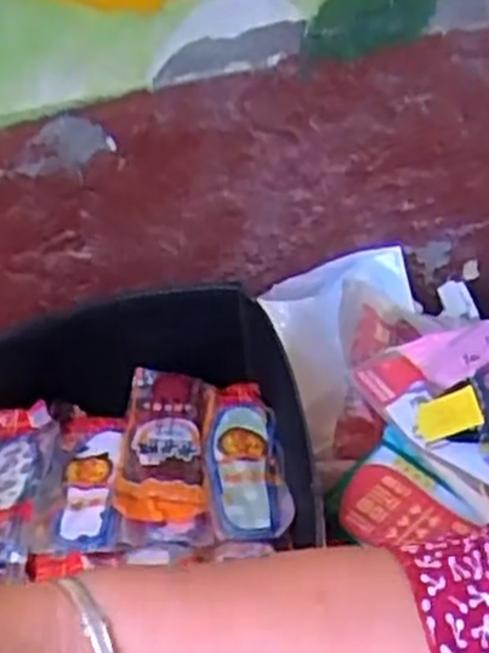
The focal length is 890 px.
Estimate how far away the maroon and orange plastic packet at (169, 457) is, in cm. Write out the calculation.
Edge pixels: (165, 372), (162, 542)
Actual size ≈ 16.6 cm
Apparent size = sqrt((165 - 162)^2 + (542 - 372)^2) = 170 px
Distance from the camera = focal length * actual size / apparent size = 890 * 16.6 / 170 = 86.9 cm
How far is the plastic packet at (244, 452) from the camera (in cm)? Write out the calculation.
Edge pixels: (231, 384), (260, 541)
Actual size ≈ 15.7 cm
Apparent size = sqrt((260 - 231)^2 + (541 - 384)^2) = 160 px
Distance from the camera = focal length * actual size / apparent size = 890 * 15.7 / 160 = 87.3 cm
